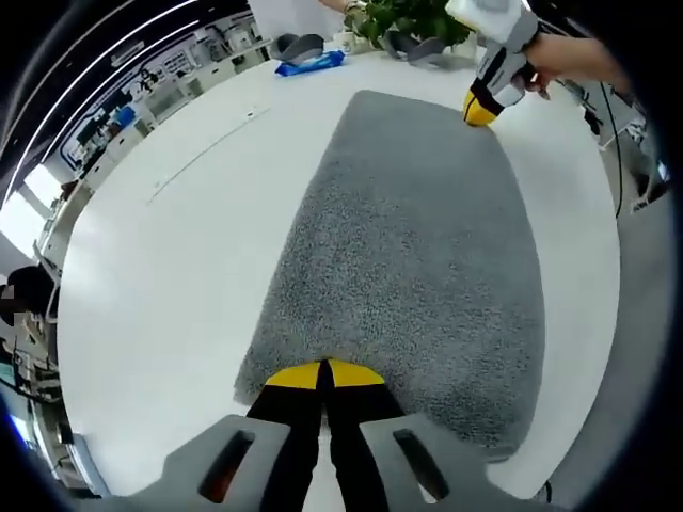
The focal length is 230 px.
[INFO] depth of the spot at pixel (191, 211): 215 mm
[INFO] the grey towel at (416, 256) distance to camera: 129 mm
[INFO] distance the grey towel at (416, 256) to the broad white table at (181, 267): 200 mm
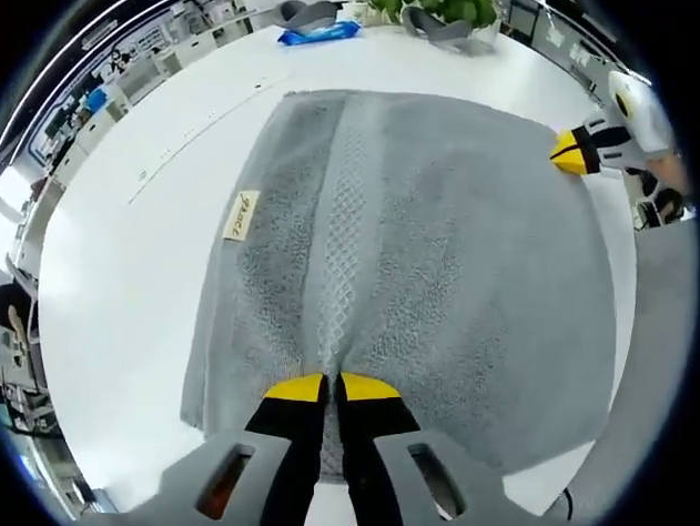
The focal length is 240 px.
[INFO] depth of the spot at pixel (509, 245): 132 mm
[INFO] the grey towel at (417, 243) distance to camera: 137 mm
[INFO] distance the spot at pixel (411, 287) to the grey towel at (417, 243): 28 mm
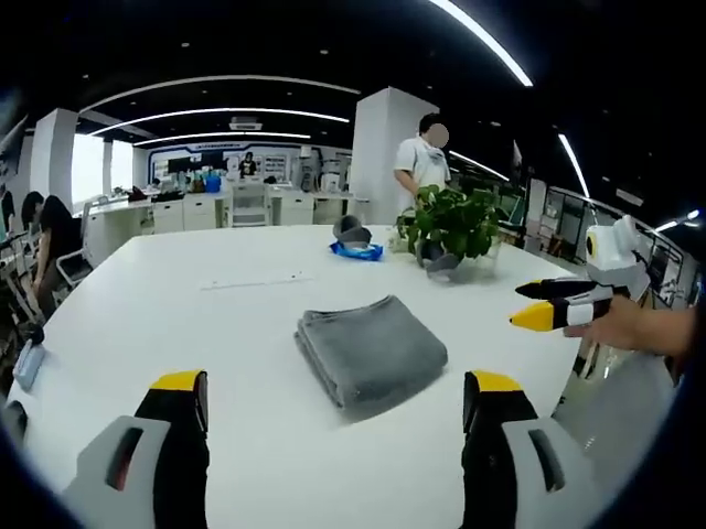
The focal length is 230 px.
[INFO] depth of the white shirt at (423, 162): 1522 mm
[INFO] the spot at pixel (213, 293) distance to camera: 451 mm
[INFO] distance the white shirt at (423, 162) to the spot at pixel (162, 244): 1665 mm
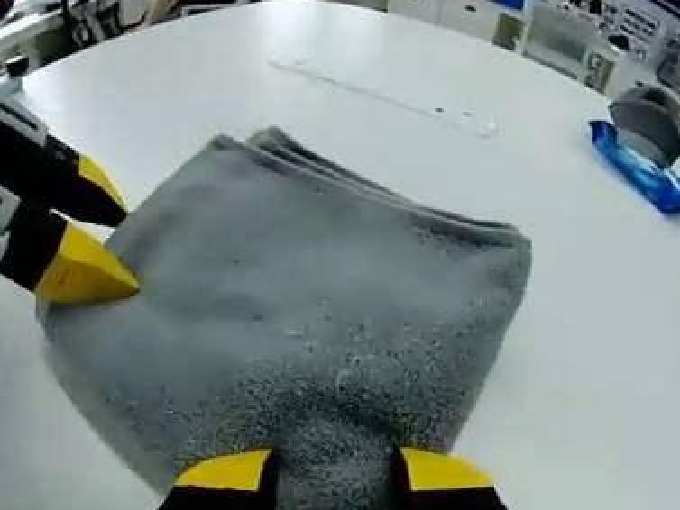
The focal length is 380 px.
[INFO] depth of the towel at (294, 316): 139 mm
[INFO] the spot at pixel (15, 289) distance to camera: 170 mm
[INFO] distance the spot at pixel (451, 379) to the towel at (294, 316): 61 mm
